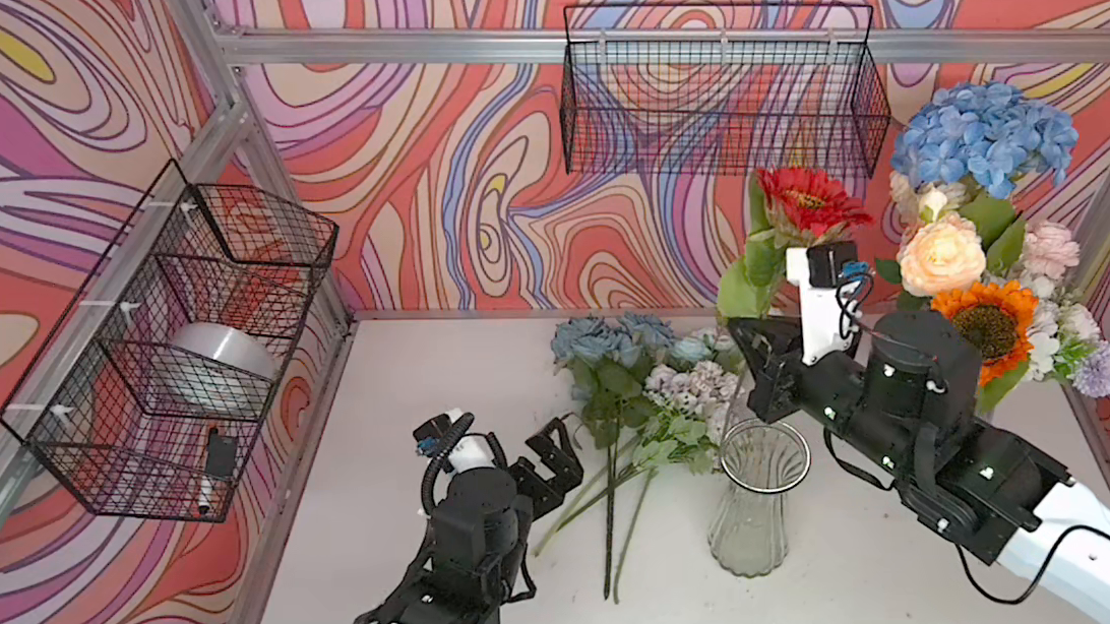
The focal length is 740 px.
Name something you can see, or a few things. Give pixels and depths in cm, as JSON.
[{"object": "pastel mixed flower bouquet", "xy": [1066, 346], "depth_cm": 79.1}, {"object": "blue hydrangea flower stem", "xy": [988, 133], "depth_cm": 75.4}, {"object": "pink peony flower stem", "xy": [1051, 250], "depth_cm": 85.8}, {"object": "silver tape roll", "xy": [222, 368], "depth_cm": 70.9}]
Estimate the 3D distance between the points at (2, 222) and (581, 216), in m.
0.68
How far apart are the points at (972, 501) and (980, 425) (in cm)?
7.4
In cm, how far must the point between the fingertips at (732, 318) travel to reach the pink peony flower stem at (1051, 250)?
43.8
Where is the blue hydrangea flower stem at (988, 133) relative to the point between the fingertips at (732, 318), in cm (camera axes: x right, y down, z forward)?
26.7, -19.5, 8.3
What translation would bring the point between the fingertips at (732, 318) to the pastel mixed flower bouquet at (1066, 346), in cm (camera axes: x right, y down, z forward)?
36.6, 1.9, 11.9
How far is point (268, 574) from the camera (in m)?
0.96
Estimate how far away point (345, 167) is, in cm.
106.9
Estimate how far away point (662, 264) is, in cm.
121.9
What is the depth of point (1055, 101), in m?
1.01
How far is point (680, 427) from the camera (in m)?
0.99
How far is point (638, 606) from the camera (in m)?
0.92
